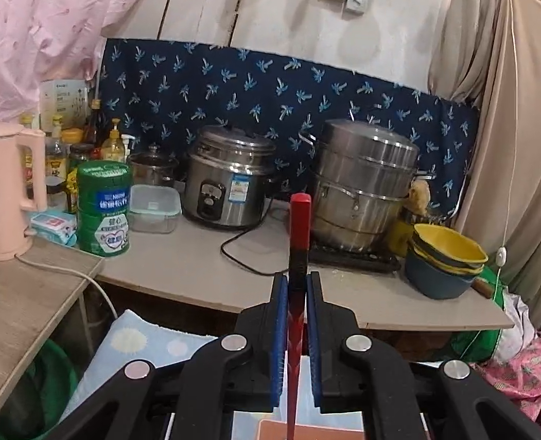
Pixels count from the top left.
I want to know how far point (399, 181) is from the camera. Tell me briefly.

In this image, the depth of point (399, 181) is roughly 75.3 centimetres.

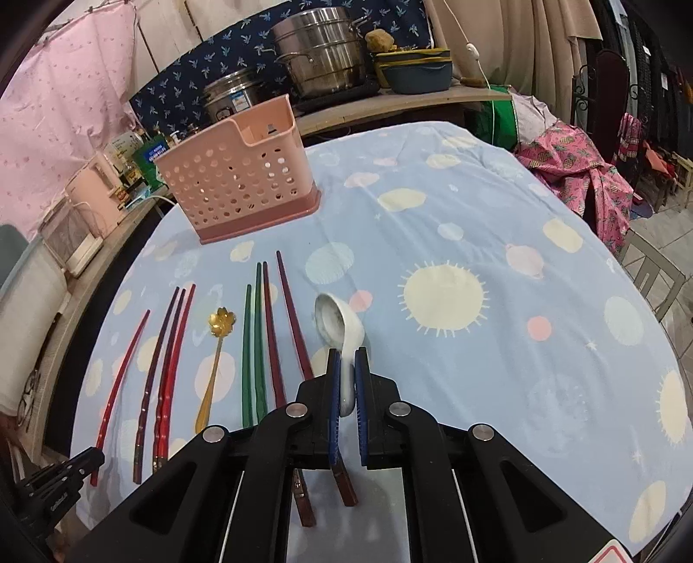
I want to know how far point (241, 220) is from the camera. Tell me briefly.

In this image, the depth of point (241, 220) is roughly 31.7 centimetres.

